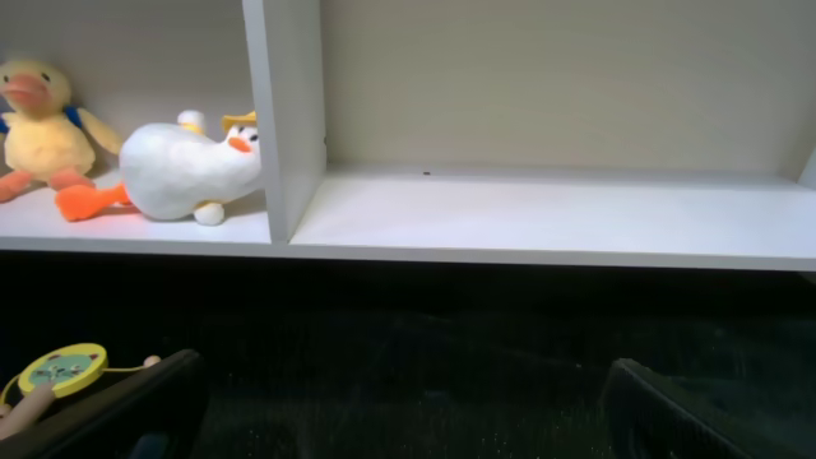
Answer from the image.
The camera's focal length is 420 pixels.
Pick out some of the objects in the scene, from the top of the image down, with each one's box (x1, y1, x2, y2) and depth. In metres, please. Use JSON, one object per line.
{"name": "yellow duck plush toy", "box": [0, 61, 122, 203], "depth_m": 0.368}
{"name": "white duck plush toy", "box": [56, 111, 261, 226], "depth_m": 0.314}
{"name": "yellow rattle drum", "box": [0, 343, 159, 405], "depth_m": 0.295}

